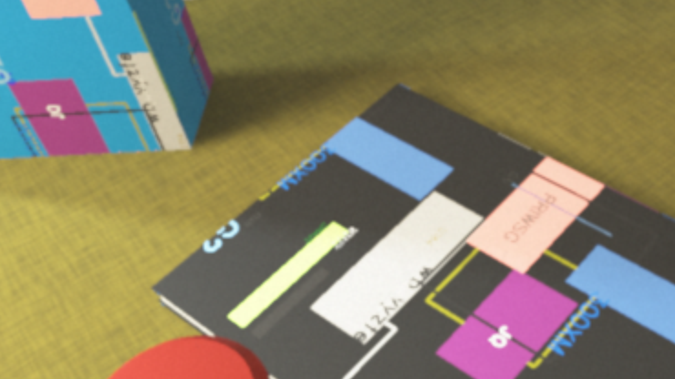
Has the book at [497, 334] got more than 25 inches of space between it and the camera? Write 1 for yes and 0 for no.
Answer:
0
For this image, is the point at [354, 175] less than 10 inches away from the camera? Write 1 for yes and 0 for no.
Answer:
0
What's the distance to the point at [520, 294] from the camera position?
Answer:
17.6 inches
Along the viewing direction, how far away is the point at [323, 330]?
Answer:
18.0 inches
Estimate the camera's range to the point at [384, 367].
Answer:
17.2 inches
Give the 3D distance separating the point at [223, 283] and the point at [384, 367].
Answer:
3.7 inches
Say the depth of the point at [320, 245].
Answer:
19.3 inches
What depth does the camera see the point at [568, 186] at?
Answer:
19.0 inches
